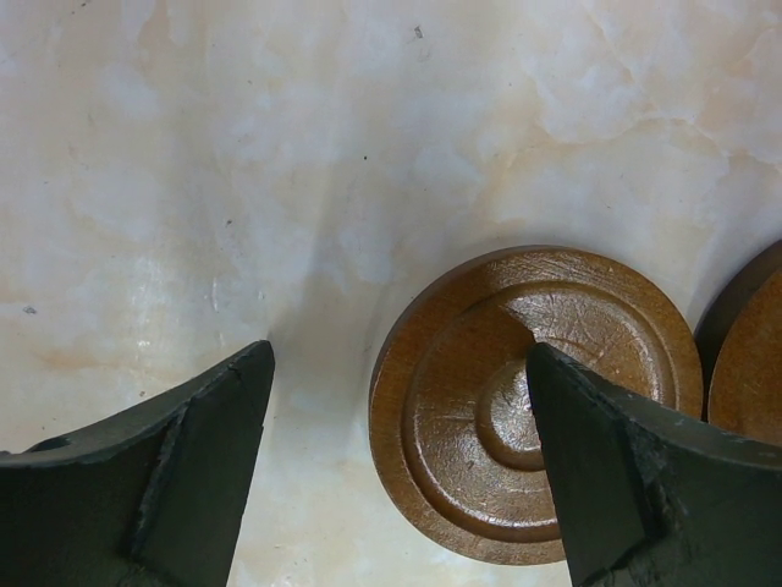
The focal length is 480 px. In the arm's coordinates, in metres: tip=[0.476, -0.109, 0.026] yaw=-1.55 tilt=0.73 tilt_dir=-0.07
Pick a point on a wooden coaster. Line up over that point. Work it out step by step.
Wooden coaster: at (455, 443)
Going straight down, the gripper lands at: (400, 355)
Gap right in the picture ≈ 0.018 m
Gap up in the picture ≈ -0.030 m
Picture right, in the arm's axes = (cos(yaw), sin(yaw)) = (cos(-1.55), sin(-1.55)) = (0.021, -1.000)
Picture up, in the arm's axes = (-sin(yaw), cos(yaw)) = (1.000, 0.021)
Move = gap right × picture right + gap up × picture up = 0.018 × (0.021, -1.000) + (-0.030) × (1.000, 0.021) = (-0.030, -0.019) m
New position = tip + move = (0.476, -0.109) + (-0.030, -0.019) = (0.446, -0.128) m
Length of the move = √((-0.030)² + (-0.019)²) = 0.036 m
Lined up already (within 0.02 m)? 0.036 ≥ 0.02, so no
